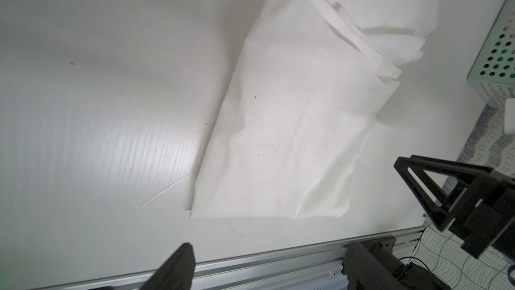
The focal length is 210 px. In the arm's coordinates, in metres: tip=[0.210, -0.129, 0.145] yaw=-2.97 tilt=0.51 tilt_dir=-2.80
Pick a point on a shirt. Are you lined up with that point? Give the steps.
Shirt: at (292, 123)
Spot straight below the gripper: (205, 143)
Gap right in the image ≈ 0.101 m
Gap up in the image ≈ 0.004 m
Image right, in the arm's axes = (cos(yaw), sin(yaw)) = (cos(-2.97), sin(-2.97)) = (-0.985, -0.171)
Image up, in the arm's axes = (-sin(yaw), cos(yaw)) = (0.171, -0.985)
Move = gap right × image right + gap up × image up = 0.101 × (-0.985, -0.171) + 0.004 × (0.171, -0.985) = (-0.099, -0.021) m
Target = tip + move = (0.210, -0.129) + (-0.099, -0.021) = (0.111, -0.150) m
Length of the move = √((-0.099)² + (-0.021)²) = 0.101 m
Lined up (within 0.02 m)? 0.101 ≥ 0.02, so no
